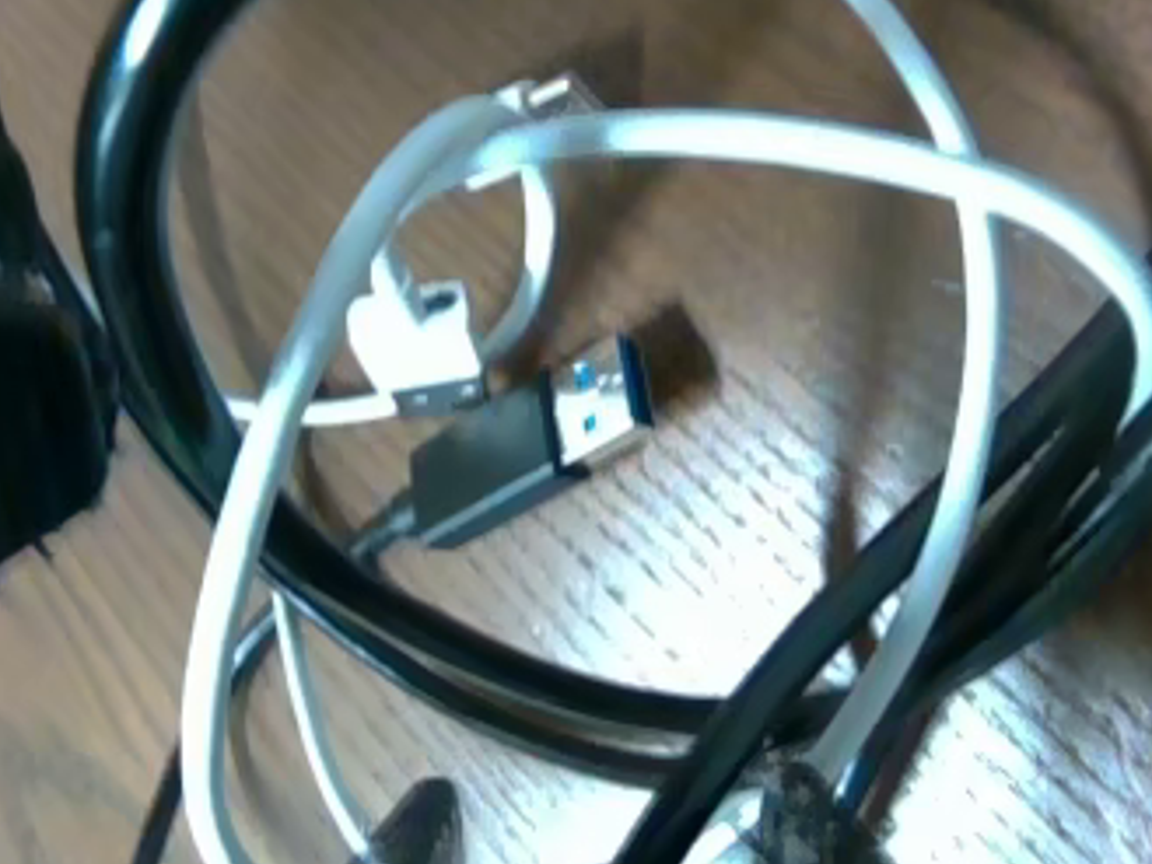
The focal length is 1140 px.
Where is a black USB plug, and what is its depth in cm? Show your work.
Position in the image: (519, 449)
Endpoints: (503, 397), (552, 490)
Size in the image = √((552 − 503)² + (490 − 397)²) = 105 px
Actual size ≈ 1.3 cm
Depth = focal length × actual size / size in the image = 1140 × 1.3 / 105 = 14.1 cm
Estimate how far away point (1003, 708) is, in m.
0.12
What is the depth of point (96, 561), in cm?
21.1
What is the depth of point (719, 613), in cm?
13.6
